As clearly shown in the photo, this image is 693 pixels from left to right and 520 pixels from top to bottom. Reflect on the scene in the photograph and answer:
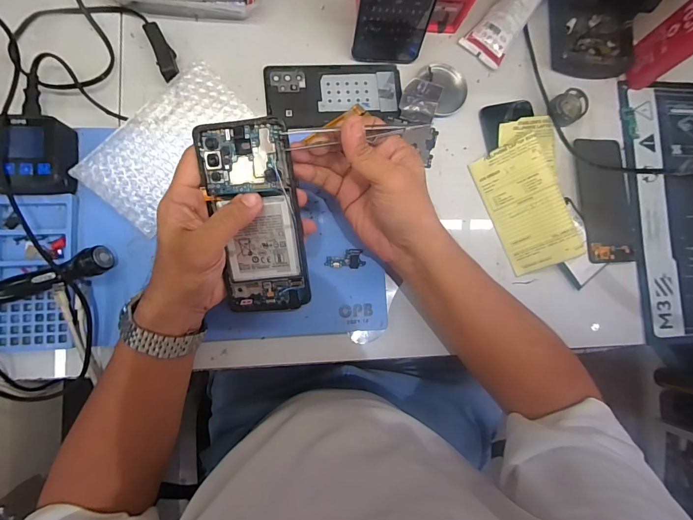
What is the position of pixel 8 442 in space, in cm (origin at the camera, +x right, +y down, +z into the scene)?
(-34.6, 18.7, 37.4)

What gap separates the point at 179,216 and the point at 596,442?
38.6cm

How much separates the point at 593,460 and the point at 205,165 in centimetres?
39.1

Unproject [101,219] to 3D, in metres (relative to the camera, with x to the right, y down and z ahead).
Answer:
(-0.247, -0.041, 0.367)

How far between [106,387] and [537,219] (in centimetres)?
46.3

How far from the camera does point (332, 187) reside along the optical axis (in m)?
0.338

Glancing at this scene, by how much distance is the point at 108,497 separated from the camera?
12.55 inches

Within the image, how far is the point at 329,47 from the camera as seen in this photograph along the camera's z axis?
42.3cm

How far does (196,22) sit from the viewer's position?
40.4 centimetres

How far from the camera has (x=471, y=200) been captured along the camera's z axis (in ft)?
1.422

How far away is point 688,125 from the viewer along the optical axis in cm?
48.6

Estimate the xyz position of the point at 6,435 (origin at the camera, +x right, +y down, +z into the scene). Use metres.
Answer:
(-0.345, 0.178, 0.371)

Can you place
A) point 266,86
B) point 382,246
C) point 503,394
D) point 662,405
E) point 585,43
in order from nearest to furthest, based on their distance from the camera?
point 382,246
point 503,394
point 266,86
point 585,43
point 662,405

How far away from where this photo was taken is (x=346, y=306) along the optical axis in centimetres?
39.4

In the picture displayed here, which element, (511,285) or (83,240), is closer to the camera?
(83,240)

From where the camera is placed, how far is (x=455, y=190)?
0.434 m

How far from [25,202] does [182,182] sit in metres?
0.184

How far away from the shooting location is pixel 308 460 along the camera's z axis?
0.343m

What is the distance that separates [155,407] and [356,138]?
0.296 m

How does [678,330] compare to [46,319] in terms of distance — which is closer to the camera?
[46,319]

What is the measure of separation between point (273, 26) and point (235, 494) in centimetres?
47.5

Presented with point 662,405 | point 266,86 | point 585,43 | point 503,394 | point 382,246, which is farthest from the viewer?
point 662,405

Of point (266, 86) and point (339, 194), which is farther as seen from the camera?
point (266, 86)
